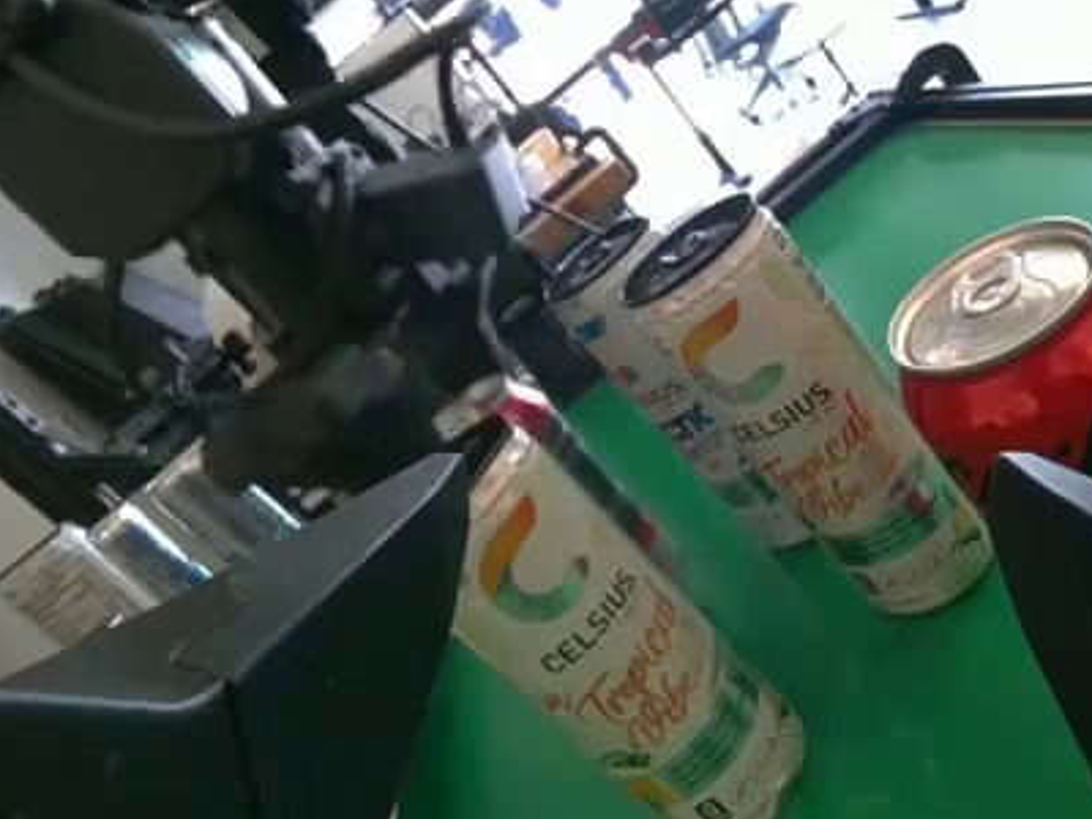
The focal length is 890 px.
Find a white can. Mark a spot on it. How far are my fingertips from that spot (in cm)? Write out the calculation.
Where the fingertips would meet: pixel (757, 509), depth ≈ 10.9 cm
White can: pixel (577, 618), depth ≈ 24.9 cm
Forward = object depth − fingertip depth = 24.9 − 10.9 = 14.0 cm
Right of the fingertips ≈ -3.7 cm
Down from the fingertips ≈ 5.4 cm
Total distance = √(forward² + right² + down²) = √(14.0² + (-3.7)² + 5.4²) = 15.5 cm
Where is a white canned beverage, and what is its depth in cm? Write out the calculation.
Position in the image: (730, 301)
Opposite edges: (754, 463), (874, 364)
Size in the image = √((874 − 754)² + (463 − 364)²) = 156 px
Physical size ≈ 5.2 cm
Depth = focal length × physical size / size in the image = 890 × 5.2 / 156 = 29.7 cm
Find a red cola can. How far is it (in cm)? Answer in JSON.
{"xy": [1038, 339], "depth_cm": 19.0}
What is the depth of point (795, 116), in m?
3.735
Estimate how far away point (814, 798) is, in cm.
29.9
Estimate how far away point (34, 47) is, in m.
0.223
